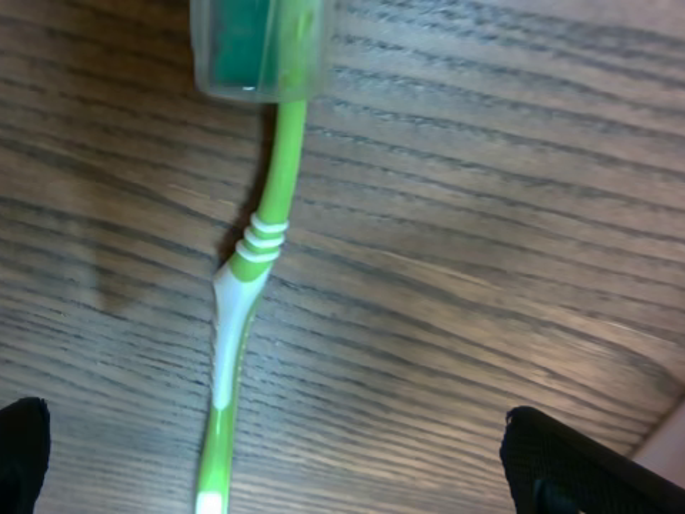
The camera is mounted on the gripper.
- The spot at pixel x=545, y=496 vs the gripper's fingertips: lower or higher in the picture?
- Lower.
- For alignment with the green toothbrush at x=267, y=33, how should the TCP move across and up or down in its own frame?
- 0.1 centimeters left / 7.2 centimeters up.
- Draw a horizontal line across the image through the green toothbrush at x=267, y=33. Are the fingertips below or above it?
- Below.
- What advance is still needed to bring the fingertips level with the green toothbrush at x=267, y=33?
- About 1.7 centimeters.
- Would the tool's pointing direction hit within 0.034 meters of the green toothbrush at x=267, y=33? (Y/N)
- N
